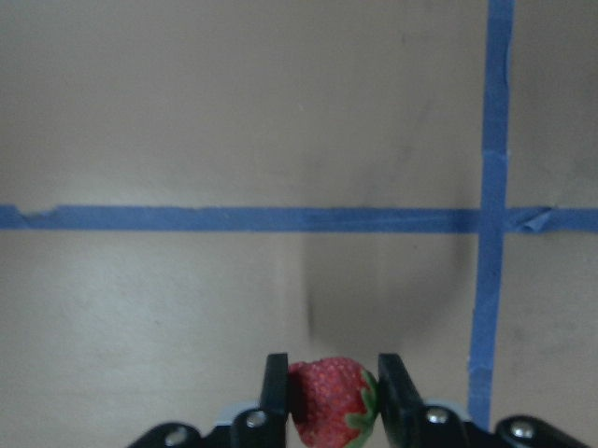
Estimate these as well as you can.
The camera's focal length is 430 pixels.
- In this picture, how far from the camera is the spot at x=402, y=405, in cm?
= 12.2
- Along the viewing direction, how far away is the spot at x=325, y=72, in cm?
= 16.6
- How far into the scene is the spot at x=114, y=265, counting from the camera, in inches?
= 6.9
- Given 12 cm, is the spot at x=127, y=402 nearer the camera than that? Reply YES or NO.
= NO
